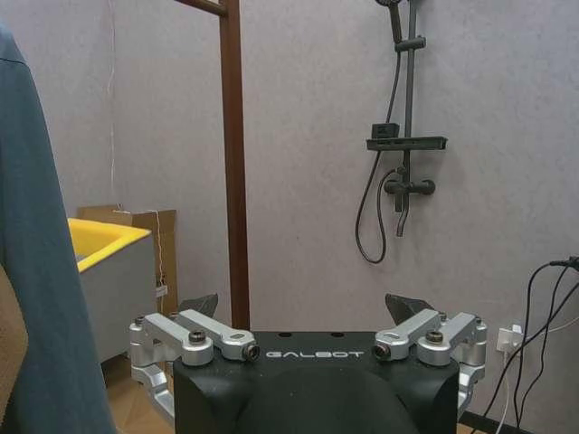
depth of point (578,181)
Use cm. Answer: 111.6 centimeters
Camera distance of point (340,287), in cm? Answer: 163.9 centimeters
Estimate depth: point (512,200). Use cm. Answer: 122.1 centimeters
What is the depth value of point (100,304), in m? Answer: 1.475 meters
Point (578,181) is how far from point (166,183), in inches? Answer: 80.0 inches
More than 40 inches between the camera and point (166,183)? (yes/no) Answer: Yes
